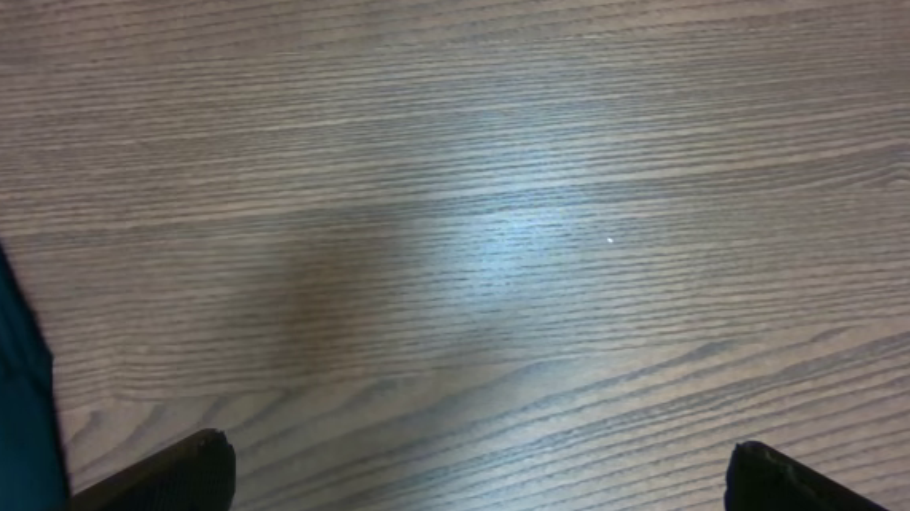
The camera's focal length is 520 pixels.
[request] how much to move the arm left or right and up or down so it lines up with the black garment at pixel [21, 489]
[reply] Left by 225 millimetres, then down by 131 millimetres.
